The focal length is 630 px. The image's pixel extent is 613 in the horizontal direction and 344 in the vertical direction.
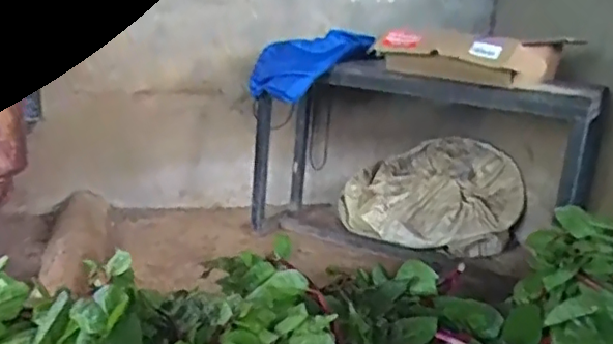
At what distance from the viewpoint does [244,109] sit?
162.7cm

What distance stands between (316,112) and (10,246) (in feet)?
2.592

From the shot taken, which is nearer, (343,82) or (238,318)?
(238,318)

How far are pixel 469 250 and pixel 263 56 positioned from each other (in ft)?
2.142

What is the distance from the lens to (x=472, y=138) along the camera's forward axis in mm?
1695

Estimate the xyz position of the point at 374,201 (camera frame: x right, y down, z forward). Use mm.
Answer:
(171, 74, 1591)

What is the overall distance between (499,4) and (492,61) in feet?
2.041

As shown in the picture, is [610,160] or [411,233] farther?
[411,233]

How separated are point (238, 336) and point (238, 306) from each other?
0.127 feet

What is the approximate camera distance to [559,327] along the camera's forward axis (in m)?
0.698

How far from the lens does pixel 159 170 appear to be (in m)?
1.654

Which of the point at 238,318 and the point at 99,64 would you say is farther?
the point at 99,64

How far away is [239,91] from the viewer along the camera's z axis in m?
1.611

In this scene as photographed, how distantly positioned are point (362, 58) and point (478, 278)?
1.694ft

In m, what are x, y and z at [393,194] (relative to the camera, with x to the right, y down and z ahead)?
(0.223, 0.057, 1.609)

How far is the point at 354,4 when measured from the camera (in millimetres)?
1641

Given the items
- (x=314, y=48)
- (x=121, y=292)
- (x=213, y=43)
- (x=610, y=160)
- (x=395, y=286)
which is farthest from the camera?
(x=213, y=43)

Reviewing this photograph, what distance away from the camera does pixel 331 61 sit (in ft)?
4.348

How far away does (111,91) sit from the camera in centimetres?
157.4

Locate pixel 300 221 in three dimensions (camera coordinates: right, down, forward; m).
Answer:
(-0.014, 0.124, 1.595)

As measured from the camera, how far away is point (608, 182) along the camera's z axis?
1.282 metres

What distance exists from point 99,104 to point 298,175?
21.27 inches

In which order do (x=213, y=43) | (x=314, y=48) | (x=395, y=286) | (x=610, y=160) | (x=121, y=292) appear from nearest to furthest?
(x=121, y=292)
(x=395, y=286)
(x=610, y=160)
(x=314, y=48)
(x=213, y=43)
